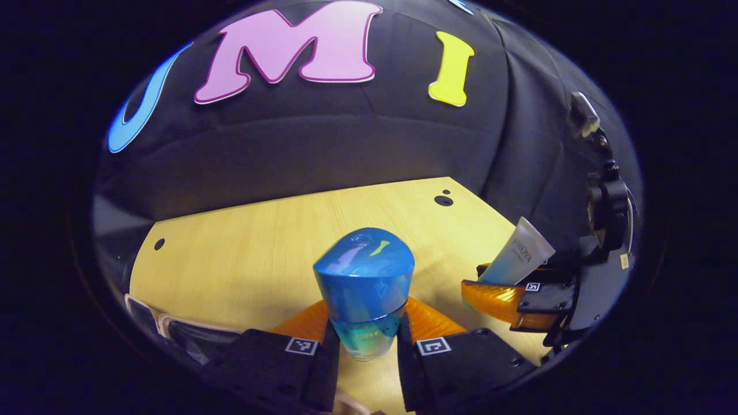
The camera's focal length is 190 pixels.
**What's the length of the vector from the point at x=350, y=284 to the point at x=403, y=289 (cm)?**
The distance is about 2.9 centimetres.

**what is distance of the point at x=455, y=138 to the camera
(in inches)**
Somewhere near 17.9 inches.

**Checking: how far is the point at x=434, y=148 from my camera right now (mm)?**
The camera is 465 millimetres from the point at x=434, y=148.

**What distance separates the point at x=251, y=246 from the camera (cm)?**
Approximately 31.3 centimetres.

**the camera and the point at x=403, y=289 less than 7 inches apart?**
Yep.

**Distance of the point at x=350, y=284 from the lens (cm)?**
Roughly 6.9 centimetres from the viewpoint.

